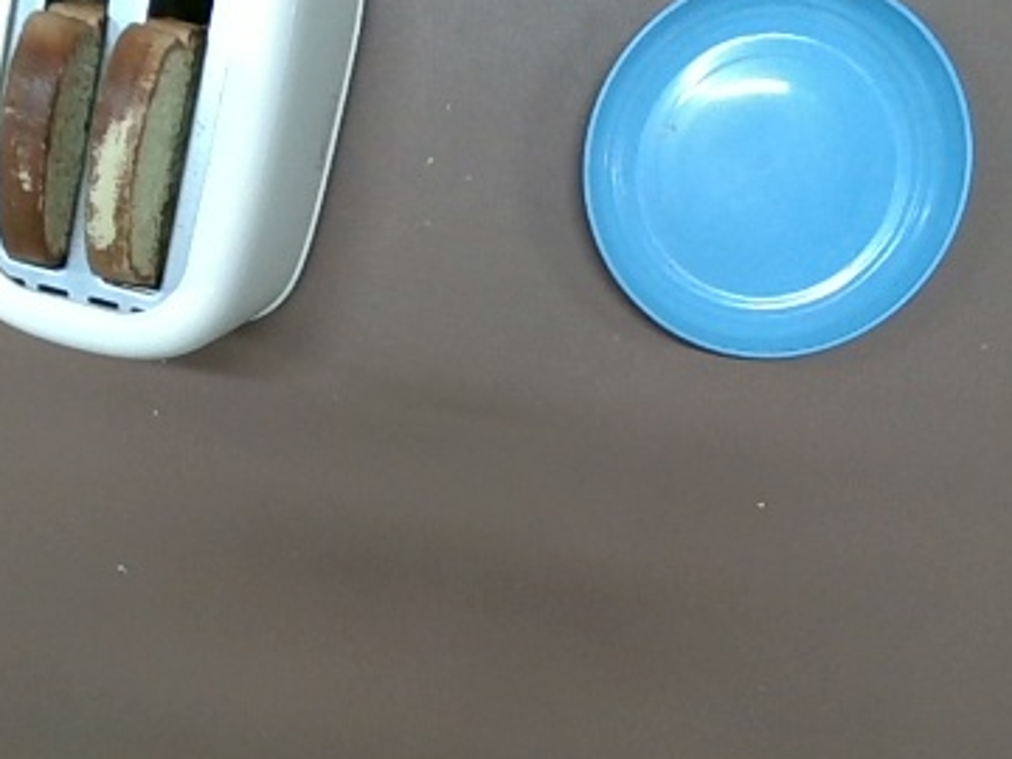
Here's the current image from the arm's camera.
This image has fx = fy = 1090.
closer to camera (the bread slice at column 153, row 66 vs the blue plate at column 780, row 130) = the bread slice
